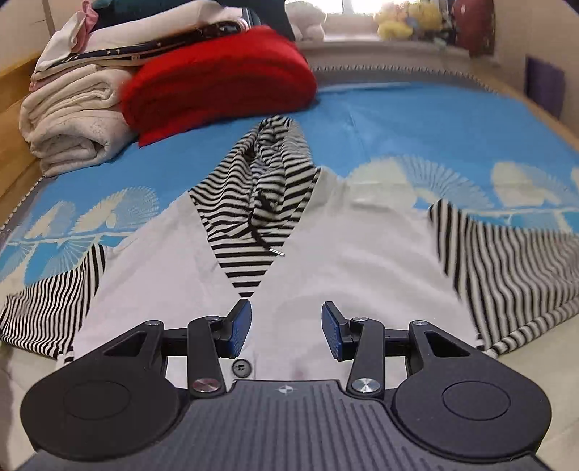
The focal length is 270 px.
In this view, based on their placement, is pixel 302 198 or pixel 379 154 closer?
pixel 302 198

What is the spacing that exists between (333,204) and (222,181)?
222mm

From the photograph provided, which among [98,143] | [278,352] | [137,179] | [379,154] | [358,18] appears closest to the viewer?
[278,352]

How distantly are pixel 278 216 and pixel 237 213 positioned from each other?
64mm

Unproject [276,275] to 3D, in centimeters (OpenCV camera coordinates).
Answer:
(-1.2, 4.1, 33.3)

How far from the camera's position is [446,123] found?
0.562 metres

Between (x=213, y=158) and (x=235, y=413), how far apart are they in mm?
619

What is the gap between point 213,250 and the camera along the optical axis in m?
0.383

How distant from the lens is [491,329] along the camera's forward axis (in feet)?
0.767

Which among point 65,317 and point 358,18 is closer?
point 65,317

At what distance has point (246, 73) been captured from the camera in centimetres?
61.0

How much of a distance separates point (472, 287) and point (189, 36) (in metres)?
0.927

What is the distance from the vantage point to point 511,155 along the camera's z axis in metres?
0.439

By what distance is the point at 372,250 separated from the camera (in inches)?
13.11

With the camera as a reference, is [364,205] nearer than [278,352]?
No

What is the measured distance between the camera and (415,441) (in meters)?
0.037

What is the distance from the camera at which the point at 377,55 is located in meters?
0.940

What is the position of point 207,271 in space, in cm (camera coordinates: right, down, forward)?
(-10.9, 4.1, 36.0)

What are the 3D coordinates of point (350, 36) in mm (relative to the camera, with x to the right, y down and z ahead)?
(299, -957, 969)

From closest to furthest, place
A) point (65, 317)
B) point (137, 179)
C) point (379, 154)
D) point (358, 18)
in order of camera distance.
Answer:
point (65, 317)
point (379, 154)
point (137, 179)
point (358, 18)

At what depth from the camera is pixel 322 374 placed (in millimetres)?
239

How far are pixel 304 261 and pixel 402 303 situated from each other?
0.131m

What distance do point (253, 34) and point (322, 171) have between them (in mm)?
593
